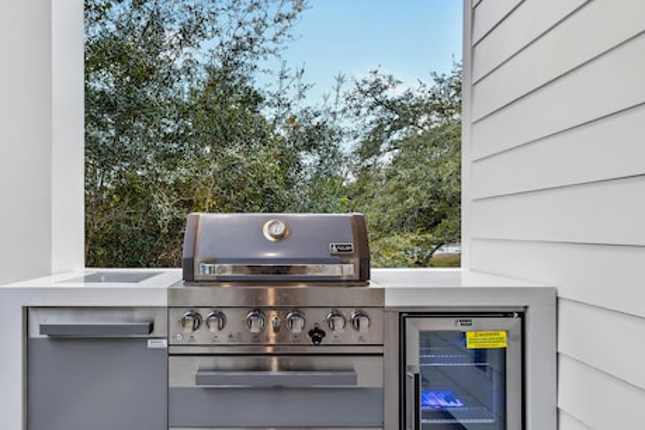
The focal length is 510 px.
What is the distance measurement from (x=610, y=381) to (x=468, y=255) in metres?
1.11

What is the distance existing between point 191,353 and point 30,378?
0.57m

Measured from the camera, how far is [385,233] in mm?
2995

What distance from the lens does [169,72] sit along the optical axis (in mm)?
3022

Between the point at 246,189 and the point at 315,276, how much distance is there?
1213 millimetres

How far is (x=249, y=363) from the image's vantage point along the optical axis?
5.72ft

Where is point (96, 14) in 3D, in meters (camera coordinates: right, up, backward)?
(-1.35, 1.19, -3.02)

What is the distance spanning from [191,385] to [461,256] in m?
1.57

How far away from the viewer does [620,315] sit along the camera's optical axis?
1.49m

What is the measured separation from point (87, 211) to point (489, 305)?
2255mm

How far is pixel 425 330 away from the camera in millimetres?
1817

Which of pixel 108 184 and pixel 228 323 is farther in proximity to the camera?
pixel 108 184

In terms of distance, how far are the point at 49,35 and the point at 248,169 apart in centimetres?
120

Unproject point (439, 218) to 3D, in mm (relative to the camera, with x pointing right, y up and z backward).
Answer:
(653, -25, -2987)

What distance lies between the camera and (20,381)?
163cm

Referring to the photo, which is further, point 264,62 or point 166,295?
point 264,62

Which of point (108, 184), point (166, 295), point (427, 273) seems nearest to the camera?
point (166, 295)

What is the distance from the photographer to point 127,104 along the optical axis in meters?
2.98

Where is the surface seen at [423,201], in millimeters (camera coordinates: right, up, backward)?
(565, 71, -2979)

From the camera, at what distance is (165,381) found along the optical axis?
1708 mm

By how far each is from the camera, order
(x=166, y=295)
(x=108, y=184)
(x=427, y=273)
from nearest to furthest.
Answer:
(x=166, y=295) < (x=427, y=273) < (x=108, y=184)

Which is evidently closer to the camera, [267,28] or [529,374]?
[529,374]

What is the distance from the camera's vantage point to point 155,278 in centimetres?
208
